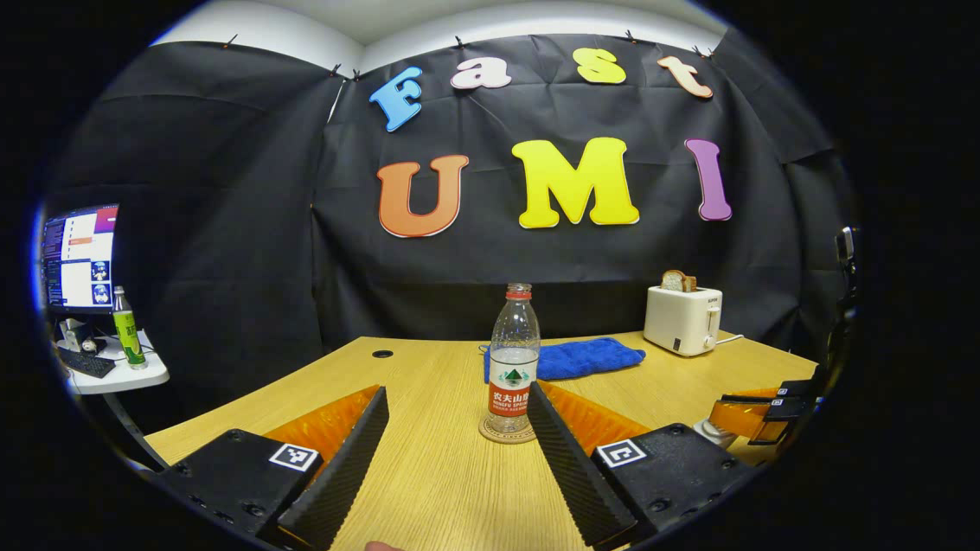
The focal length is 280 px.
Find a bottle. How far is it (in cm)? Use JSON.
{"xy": [515, 342], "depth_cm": 28.1}
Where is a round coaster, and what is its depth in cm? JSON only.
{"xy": [518, 437], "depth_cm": 26.7}
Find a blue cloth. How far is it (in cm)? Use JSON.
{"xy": [572, 359], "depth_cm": 47.2}
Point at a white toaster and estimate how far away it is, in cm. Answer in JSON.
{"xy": [683, 311], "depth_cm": 43.0}
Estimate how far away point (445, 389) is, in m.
0.42
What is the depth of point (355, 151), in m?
0.84
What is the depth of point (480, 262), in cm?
70.6
